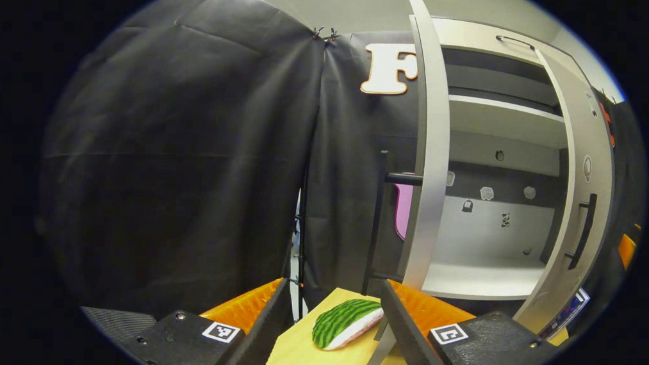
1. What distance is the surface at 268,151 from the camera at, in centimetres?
64.8
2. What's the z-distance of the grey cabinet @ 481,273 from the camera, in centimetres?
36.0
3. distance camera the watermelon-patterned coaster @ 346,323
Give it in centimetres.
44.7
